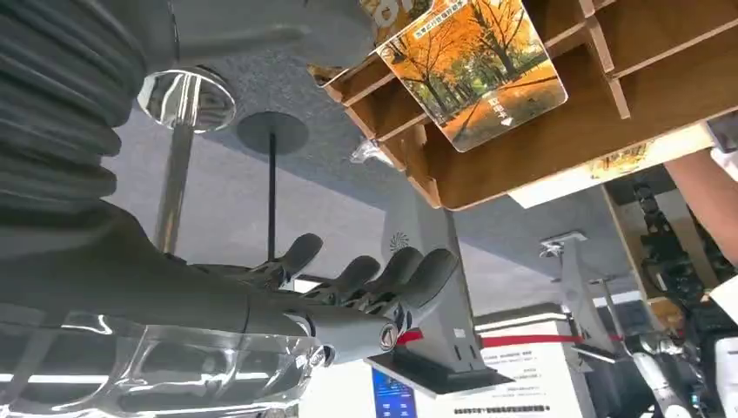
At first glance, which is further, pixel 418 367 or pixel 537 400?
pixel 537 400

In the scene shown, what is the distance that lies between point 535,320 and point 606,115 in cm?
578.2

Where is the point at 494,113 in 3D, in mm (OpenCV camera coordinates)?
(57, -45, 172)

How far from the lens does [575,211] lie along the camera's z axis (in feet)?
9.22

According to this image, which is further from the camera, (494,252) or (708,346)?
(494,252)

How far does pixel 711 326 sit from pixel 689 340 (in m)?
0.14

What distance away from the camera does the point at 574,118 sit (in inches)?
7.20

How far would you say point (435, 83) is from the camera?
0.16 meters

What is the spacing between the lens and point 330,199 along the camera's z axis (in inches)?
83.18

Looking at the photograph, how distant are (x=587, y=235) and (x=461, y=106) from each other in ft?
12.04

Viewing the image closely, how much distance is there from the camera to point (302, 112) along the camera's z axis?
1.46m

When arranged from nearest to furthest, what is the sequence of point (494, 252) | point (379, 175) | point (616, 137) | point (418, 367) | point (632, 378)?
point (616, 137), point (418, 367), point (379, 175), point (494, 252), point (632, 378)

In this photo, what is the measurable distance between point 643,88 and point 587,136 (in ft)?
0.10

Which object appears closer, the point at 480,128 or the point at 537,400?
the point at 480,128

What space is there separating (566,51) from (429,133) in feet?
0.28

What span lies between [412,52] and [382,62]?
1.8cm

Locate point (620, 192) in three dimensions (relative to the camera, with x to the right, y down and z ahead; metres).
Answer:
(1.591, -0.124, 2.372)

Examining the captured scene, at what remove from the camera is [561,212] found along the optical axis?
2.79 m

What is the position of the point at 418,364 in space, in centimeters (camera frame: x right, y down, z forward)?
(15.6, 49.2, 121.3)

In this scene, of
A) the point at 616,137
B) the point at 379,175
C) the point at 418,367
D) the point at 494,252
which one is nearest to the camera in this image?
the point at 616,137

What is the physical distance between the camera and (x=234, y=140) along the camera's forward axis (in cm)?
159.2

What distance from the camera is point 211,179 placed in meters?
1.83

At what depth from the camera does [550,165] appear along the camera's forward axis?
184 millimetres
